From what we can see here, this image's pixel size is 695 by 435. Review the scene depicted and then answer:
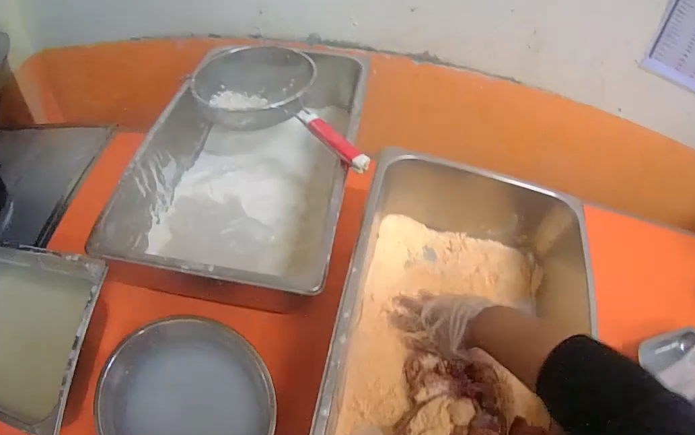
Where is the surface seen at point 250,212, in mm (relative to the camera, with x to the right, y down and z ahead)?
(-155, -9, 651)

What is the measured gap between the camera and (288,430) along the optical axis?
50.3cm

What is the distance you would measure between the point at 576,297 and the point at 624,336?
9.83 inches

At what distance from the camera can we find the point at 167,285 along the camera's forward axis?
563 mm

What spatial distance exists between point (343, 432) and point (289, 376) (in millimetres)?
105

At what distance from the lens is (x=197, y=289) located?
1.838ft

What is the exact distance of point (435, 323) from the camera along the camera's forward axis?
1.623ft

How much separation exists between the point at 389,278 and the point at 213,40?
62.5cm

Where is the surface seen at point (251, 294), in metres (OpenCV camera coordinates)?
(-0.133, 0.105, 0.554)

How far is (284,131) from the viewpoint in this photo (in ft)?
2.822

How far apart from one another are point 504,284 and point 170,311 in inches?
20.41

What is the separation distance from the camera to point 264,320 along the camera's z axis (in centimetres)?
54.0

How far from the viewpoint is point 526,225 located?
2.130 feet

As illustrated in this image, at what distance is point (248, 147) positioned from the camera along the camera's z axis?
80.5 cm

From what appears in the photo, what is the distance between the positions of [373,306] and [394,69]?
0.508 m

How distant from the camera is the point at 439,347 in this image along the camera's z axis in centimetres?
48.5

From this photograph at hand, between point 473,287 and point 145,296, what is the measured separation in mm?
505

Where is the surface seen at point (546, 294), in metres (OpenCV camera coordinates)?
(0.310, 0.114, 0.584)
